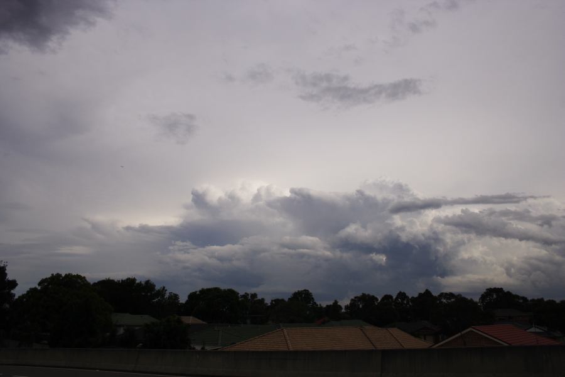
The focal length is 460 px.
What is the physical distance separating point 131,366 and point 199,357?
15.8ft

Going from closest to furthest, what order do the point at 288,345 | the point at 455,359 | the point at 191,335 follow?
the point at 455,359 < the point at 288,345 < the point at 191,335

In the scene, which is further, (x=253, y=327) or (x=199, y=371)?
(x=253, y=327)

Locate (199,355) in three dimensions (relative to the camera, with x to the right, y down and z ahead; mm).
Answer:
(-3497, 7087, 19516)

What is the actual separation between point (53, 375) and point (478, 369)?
58.9 feet

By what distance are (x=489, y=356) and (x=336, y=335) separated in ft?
99.5

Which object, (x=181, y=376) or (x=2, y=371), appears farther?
(x=2, y=371)

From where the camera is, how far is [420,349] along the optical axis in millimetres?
13688

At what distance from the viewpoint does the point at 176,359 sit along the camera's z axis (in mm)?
20391

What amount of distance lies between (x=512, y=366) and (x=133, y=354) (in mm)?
17295

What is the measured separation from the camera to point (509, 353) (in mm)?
12094

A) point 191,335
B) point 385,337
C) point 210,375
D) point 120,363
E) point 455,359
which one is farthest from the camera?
point 191,335

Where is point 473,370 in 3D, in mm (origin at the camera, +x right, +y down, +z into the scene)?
(5200, 4944, 12531)

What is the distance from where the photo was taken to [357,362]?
15.0 meters

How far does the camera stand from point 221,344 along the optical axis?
5053 centimetres

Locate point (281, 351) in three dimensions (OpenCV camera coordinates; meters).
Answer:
(-0.03, 5.97, 16.88)

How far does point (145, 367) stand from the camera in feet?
70.0

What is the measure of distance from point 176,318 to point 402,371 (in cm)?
2926

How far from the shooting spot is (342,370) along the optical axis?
15203 millimetres

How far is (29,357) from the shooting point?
2809 centimetres

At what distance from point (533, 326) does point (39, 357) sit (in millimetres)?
68705

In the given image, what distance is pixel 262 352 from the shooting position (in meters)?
17.4

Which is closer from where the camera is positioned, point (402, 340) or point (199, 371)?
point (199, 371)
